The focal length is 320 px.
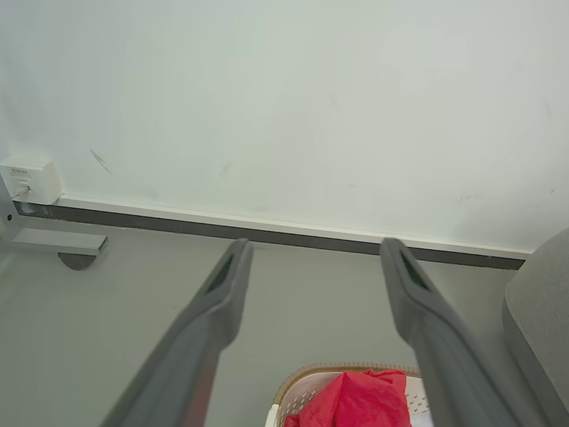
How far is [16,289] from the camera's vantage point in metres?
0.654

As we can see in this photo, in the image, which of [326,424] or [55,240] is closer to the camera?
[326,424]

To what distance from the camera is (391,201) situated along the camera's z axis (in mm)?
755

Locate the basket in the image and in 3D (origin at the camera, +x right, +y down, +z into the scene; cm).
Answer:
(296,399), at (1.5, 24.3, 40.6)

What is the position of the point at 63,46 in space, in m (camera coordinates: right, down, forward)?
(-0.399, -0.303, 0.601)

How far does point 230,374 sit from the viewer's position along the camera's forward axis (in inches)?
21.80

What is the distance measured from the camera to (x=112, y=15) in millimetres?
568

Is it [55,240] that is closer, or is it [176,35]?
[176,35]

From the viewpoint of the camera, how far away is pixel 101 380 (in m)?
0.528

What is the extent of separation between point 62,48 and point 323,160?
1.744 ft

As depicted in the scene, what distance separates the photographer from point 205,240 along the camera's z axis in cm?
82.7

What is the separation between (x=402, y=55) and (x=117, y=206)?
0.704 metres

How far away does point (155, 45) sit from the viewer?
0.592 meters

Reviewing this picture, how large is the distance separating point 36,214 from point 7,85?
0.304 meters

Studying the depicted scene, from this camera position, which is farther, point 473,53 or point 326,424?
point 473,53

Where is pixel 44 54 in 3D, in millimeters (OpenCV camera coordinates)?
(-442, -293, 611)

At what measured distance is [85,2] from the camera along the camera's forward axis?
0.558 metres

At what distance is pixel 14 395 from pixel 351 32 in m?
0.809
